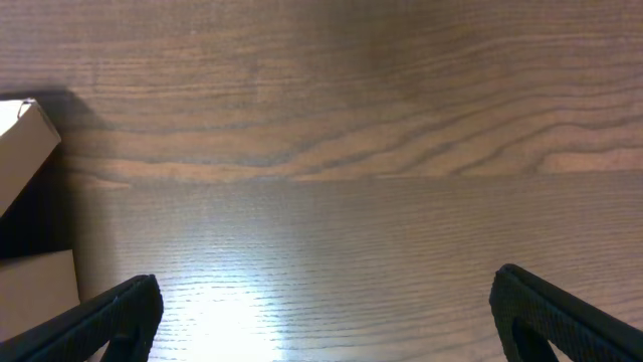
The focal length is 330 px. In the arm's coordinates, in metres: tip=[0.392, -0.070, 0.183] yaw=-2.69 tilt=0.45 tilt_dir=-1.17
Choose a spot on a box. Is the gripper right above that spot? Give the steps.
Box: pixel (30, 139)
Where the gripper would land: (314, 224)
Gap right in the image ≈ -0.224 m
Gap up in the image ≈ 0.070 m
Image right, in the arm's axes = (cos(yaw), sin(yaw)) = (cos(-2.69), sin(-2.69)) = (-0.900, -0.436)
Image up, in the arm's axes = (-sin(yaw), cos(yaw)) = (0.436, -0.900)
Move = gap right * image right + gap up * image up = -0.224 * (-0.900, -0.436) + 0.070 * (0.436, -0.900) = (0.232, 0.035) m
New position = tip + move = (0.392, -0.070) + (0.232, 0.035) = (0.624, -0.035) m
Length of the move = sqrt(0.232^2 + 0.035^2) = 0.235 m
Lined up (within 0.02 m)? 0.235 >= 0.02, so no
